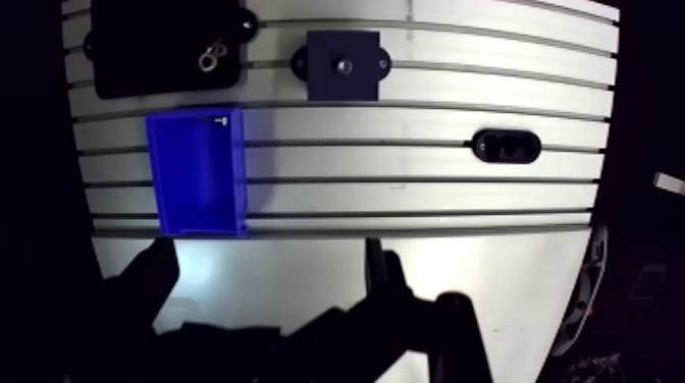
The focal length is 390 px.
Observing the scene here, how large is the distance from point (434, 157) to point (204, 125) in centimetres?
30.1

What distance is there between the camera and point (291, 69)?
0.441 m

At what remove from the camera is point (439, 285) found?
1.860ft

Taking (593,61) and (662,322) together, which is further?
(662,322)

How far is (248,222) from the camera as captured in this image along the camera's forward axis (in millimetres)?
528

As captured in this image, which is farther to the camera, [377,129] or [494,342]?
[494,342]

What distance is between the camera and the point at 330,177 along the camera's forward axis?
512 millimetres

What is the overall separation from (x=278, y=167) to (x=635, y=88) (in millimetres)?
1735

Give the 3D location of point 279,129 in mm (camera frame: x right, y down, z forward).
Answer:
(-73, -90, 479)

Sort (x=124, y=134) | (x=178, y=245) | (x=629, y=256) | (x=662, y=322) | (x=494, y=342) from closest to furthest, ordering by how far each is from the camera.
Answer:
(x=124, y=134) → (x=178, y=245) → (x=494, y=342) → (x=629, y=256) → (x=662, y=322)

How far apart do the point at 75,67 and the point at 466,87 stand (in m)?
0.527

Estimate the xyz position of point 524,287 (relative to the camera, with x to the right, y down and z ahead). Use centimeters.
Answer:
(30.3, 14.0, 57.6)

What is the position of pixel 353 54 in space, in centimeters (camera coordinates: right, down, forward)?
(1.5, -15.1, 38.0)

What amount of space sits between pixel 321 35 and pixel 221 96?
0.160 m

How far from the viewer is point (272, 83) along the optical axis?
45.6cm

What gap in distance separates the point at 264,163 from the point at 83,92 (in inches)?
11.18

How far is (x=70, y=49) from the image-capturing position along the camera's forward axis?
419 mm

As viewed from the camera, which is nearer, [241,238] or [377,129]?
[377,129]

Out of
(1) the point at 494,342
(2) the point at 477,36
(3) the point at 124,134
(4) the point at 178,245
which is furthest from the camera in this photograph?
(1) the point at 494,342

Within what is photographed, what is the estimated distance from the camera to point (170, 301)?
1.854ft

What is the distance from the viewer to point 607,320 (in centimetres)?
190.3

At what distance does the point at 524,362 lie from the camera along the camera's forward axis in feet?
2.118

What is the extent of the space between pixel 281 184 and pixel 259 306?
196 mm
